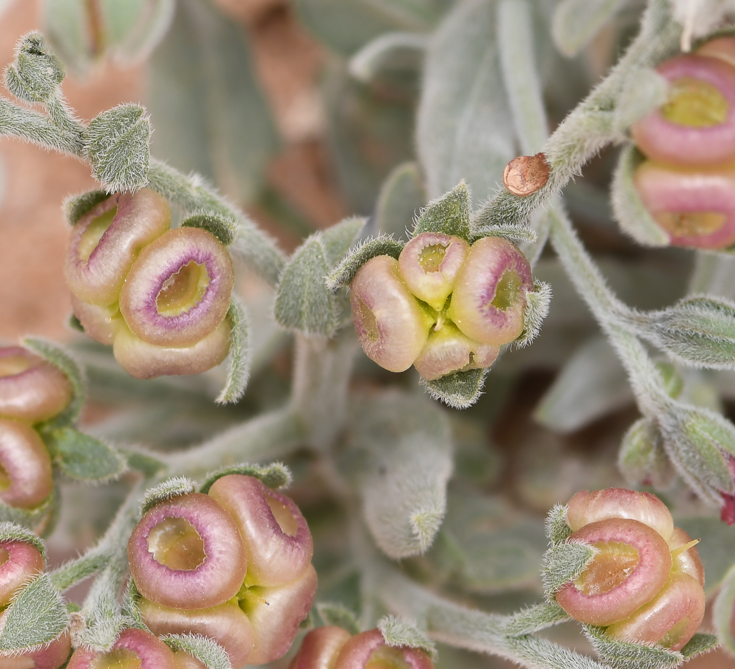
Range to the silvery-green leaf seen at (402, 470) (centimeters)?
About 7.8 centimeters.

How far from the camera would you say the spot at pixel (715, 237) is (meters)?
The spot at pixel (715, 237) sits about 0.065 meters away.

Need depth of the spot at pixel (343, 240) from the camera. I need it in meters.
Somewhere near 0.069 meters.

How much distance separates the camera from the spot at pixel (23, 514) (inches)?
Somewhere near 2.7 inches.

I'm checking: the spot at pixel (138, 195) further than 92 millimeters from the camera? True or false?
false

